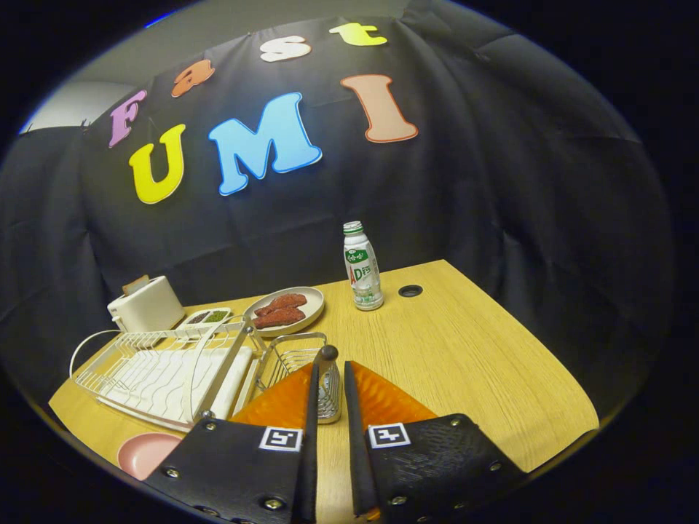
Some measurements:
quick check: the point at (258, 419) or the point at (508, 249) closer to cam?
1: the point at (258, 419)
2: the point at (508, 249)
1
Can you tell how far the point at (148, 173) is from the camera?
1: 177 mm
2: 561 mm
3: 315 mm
2
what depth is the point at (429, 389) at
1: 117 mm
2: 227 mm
2
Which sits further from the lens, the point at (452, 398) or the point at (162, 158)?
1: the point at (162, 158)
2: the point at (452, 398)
1
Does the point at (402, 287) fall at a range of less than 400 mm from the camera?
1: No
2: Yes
1
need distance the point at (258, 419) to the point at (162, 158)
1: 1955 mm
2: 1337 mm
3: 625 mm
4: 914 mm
4
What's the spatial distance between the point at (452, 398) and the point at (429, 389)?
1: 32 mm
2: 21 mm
1
